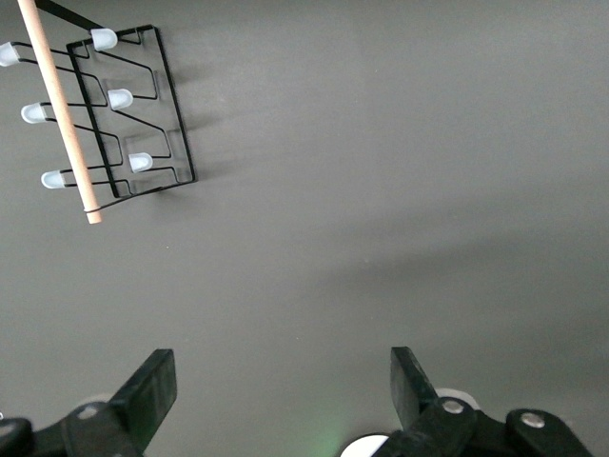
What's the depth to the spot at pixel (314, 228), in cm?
60.0
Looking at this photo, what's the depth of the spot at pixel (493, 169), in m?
0.574
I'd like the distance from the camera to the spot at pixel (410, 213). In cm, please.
59.3
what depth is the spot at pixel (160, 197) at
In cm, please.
59.1
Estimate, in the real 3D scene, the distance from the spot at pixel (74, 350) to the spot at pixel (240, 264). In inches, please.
13.7
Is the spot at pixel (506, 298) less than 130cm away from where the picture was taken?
yes
